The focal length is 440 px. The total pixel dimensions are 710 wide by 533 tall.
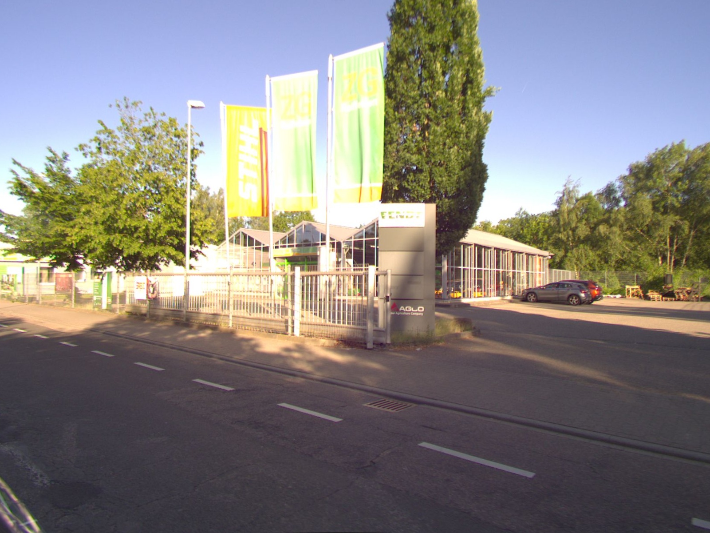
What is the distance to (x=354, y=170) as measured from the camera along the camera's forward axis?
10694 mm

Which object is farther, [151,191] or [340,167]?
[151,191]

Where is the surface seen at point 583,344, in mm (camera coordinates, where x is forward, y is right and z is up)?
(10119, 5127, -1713)

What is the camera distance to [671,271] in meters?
43.1

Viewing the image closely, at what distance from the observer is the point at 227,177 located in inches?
544

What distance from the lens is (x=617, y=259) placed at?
51201 mm

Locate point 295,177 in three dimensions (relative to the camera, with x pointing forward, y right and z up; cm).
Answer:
(1196, -161, 234)

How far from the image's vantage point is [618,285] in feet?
150

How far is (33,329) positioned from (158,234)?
5.91 metres

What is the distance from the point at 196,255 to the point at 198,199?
7.55ft

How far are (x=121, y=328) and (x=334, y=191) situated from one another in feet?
22.3

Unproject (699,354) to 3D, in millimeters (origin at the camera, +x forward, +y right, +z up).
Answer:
(8811, 6691, -1666)

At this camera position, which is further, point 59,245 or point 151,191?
point 59,245

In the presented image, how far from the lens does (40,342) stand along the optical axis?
8.70m

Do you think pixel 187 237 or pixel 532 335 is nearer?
pixel 532 335

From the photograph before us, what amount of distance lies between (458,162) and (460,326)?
433 centimetres

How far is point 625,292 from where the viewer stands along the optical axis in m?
44.6

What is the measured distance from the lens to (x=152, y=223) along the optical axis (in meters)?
15.9

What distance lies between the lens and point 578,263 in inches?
2171

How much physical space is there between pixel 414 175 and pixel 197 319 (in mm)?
7499

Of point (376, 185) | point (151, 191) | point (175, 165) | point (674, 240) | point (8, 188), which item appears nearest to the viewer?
point (376, 185)

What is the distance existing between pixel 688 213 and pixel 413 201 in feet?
187

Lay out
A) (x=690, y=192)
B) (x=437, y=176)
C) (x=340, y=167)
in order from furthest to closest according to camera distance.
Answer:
1. (x=690, y=192)
2. (x=437, y=176)
3. (x=340, y=167)
